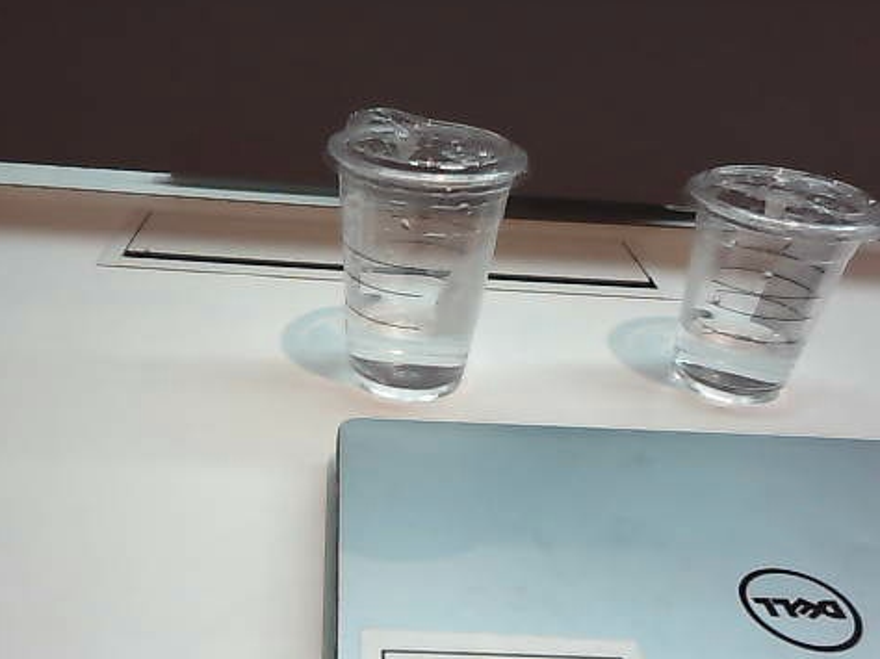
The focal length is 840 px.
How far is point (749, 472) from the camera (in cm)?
36.9
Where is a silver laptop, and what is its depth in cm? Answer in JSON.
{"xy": [767, 567], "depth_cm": 31.5}
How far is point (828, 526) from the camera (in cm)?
33.9
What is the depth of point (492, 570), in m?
0.305
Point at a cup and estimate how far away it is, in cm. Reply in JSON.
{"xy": [426, 182], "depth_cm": 37.0}
